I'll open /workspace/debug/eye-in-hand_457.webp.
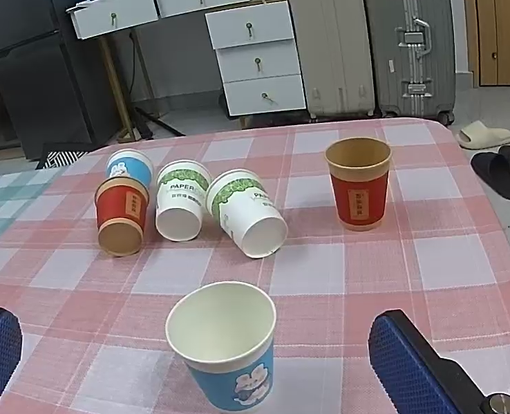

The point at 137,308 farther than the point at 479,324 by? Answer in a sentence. From the viewpoint, the point at 137,308 is farther than the point at 479,324 by approximately 0.3 feet.
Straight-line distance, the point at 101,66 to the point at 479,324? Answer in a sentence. From the point at 101,66 to the point at 479,324 it is 7.2 feet.
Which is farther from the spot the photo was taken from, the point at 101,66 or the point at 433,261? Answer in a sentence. In terms of distance to the camera, between the point at 101,66 and the point at 433,261 the larger belongs to the point at 101,66.
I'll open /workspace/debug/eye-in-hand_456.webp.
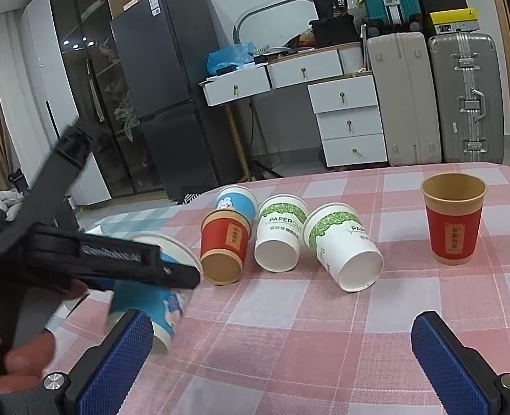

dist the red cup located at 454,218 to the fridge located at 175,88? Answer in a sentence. Measured point to point, the red cup located at 454,218 and the fridge located at 175,88 are 6.4 feet apart.
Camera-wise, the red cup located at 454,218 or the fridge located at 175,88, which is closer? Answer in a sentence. Weighing the red cup located at 454,218 against the fridge located at 175,88 for camera distance, the nearer is the red cup.
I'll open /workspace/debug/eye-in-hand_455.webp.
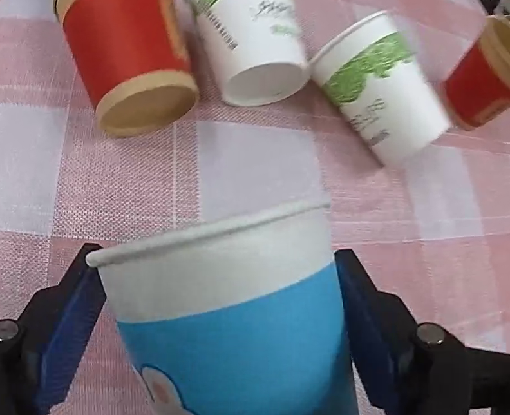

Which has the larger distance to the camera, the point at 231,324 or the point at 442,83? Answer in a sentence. As for the point at 231,324 and the point at 442,83, the farther away is the point at 442,83.
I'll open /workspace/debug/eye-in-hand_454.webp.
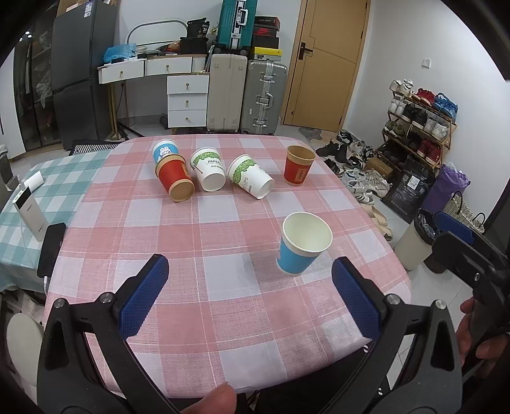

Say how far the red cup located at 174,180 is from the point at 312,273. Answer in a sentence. Going straight from the red cup located at 174,180 to the point at 312,273 covers 1.0 feet.
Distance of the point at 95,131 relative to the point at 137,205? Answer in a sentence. The point at 137,205 and the point at 95,131 are 5.6 feet apart.
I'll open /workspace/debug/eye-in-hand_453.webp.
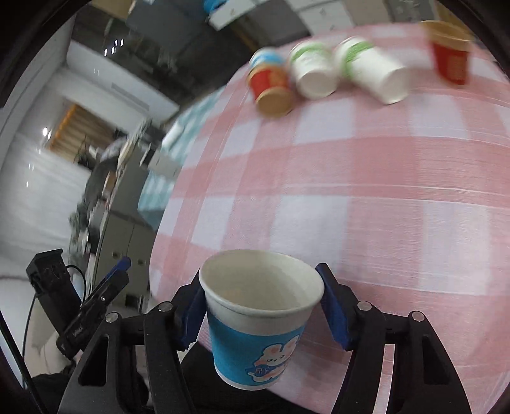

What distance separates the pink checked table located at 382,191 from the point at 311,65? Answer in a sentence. The direct distance between the pink checked table located at 382,191 and the point at 311,65 works out to 0.6 feet.
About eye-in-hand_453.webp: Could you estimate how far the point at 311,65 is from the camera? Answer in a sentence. The camera is separated from the point at 311,65 by 0.6 feet.
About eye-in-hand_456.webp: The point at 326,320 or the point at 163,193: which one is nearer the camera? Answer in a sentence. Looking at the point at 326,320 and the point at 163,193, the camera sits closer to the point at 326,320.
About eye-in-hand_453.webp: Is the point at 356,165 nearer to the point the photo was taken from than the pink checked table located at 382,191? no
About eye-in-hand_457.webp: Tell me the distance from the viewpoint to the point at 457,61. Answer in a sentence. By my estimate, the point at 457,61 is 6.6 feet from the camera.
